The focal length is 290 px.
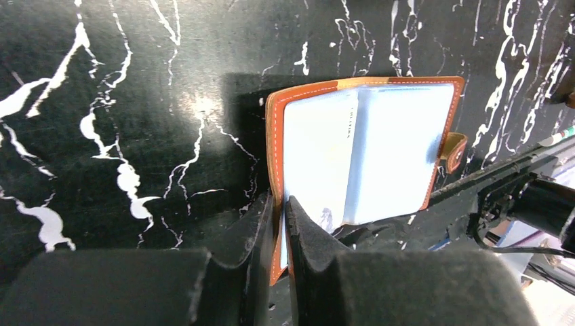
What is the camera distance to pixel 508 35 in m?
0.245

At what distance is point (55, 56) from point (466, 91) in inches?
10.77

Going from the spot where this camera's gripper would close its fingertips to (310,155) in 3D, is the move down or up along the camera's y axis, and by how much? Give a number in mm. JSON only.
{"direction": "up", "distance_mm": 23}

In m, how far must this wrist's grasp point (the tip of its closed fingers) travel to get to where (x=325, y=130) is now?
0.046

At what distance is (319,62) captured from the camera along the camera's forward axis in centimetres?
15.6

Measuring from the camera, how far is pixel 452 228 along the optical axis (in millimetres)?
335

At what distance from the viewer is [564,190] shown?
348 millimetres

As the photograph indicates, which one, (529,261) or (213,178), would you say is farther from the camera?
(529,261)

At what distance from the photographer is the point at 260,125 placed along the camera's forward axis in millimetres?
151

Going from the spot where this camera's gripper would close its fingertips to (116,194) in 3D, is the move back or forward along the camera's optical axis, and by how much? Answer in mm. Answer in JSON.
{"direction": "back", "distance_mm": 23}

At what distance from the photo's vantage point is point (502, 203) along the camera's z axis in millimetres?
359

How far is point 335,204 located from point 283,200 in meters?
0.054

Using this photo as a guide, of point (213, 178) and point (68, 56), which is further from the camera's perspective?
point (213, 178)

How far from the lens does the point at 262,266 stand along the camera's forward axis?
0.320 ft

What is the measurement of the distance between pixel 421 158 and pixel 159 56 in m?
0.175

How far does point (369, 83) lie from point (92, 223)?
0.532ft

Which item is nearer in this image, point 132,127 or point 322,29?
point 132,127

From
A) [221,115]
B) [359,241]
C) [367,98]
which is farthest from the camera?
[359,241]

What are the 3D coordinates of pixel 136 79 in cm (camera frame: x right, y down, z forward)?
(-5.7, -3.4, 11.4)

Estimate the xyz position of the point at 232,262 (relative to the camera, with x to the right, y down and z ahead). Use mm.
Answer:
(-11, 22, 68)

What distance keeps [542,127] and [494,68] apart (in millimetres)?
186

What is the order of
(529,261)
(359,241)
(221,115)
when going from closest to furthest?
(221,115) → (359,241) → (529,261)

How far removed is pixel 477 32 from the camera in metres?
0.220

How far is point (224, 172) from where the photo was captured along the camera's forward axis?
0.493 ft

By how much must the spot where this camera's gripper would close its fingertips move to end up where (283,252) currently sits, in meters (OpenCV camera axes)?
(0.003, 0.030, 0.012)

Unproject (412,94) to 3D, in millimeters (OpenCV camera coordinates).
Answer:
(79, -43, 177)
